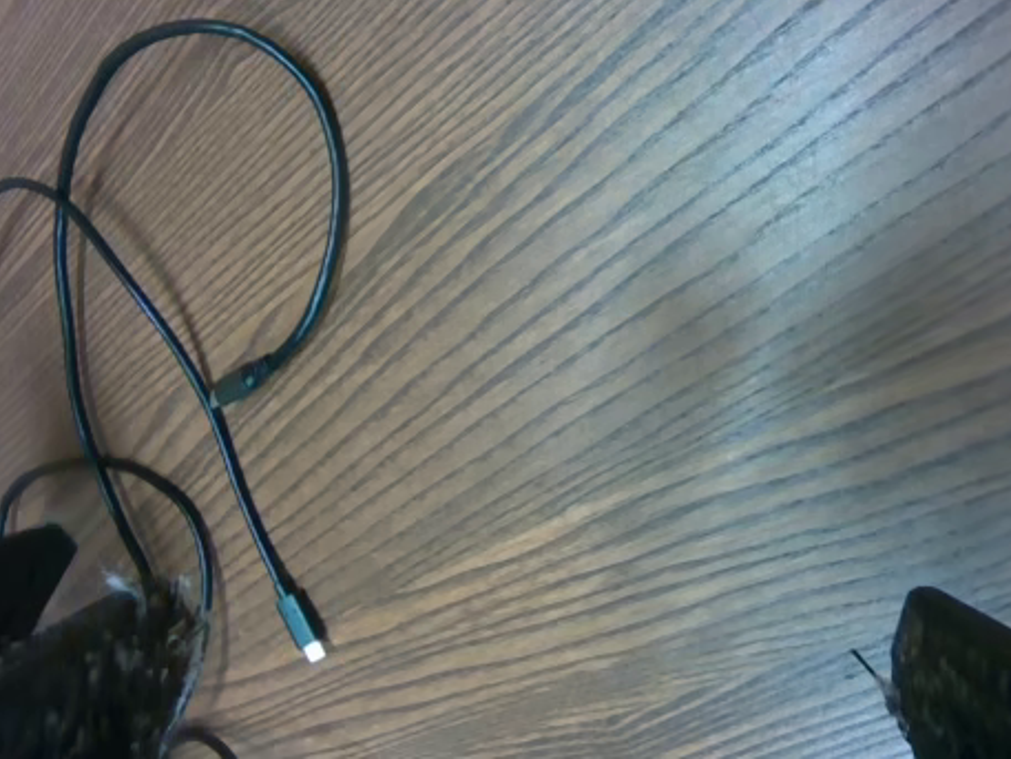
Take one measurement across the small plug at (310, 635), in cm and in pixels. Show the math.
Physical size ≈ 3.1 cm
Endpoints: (290, 594), (321, 658)
Size in the image = √((321 − 290)² + (658 − 594)²) = 71 px
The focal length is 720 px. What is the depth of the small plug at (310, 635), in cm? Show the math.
Depth = focal length × physical size ÷ size in the image = 720 × 3.1 ÷ 71 = 31.4 cm
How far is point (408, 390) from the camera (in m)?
0.263
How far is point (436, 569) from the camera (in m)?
0.273
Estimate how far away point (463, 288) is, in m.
0.246
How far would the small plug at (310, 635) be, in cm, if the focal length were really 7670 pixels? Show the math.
Depth = focal length × physical size ÷ size in the image = 7670 × 3.1 ÷ 71 = 334.9 cm
